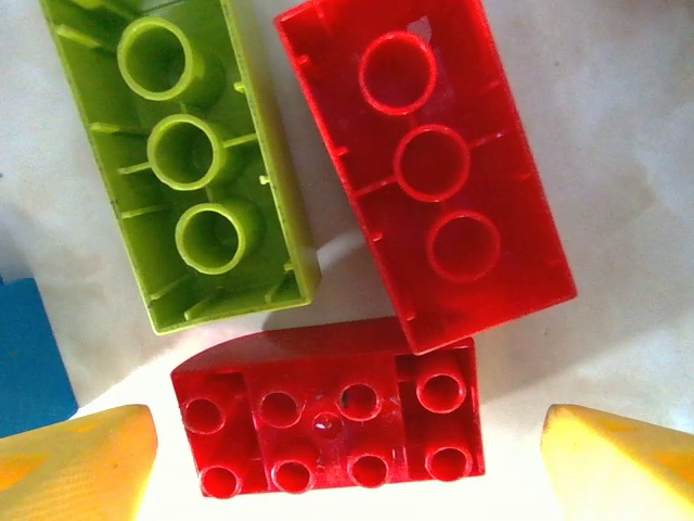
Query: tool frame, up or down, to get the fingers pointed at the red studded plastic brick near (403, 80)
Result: Up
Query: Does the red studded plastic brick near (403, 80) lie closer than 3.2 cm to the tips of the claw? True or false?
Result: False
